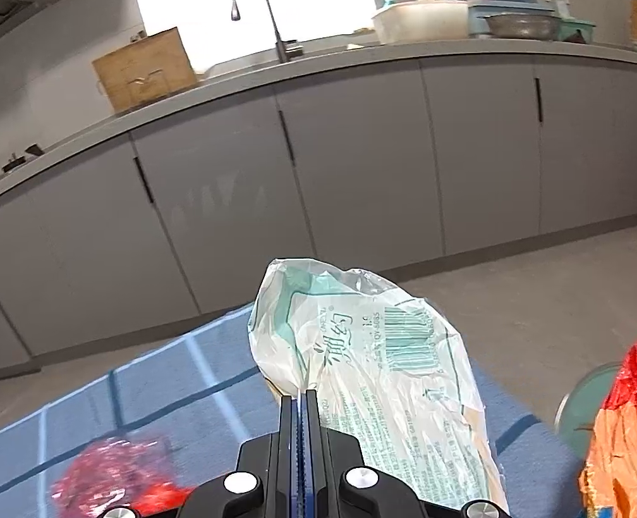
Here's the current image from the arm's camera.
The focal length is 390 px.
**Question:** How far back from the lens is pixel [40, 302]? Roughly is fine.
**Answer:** 117 cm

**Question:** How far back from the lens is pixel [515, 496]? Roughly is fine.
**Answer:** 20 cm

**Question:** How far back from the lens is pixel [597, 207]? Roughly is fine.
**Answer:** 127 cm

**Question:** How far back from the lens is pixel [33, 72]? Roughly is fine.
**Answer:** 128 cm

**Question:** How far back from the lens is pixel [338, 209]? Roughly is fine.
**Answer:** 117 cm

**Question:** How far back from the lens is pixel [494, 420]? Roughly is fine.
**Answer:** 26 cm

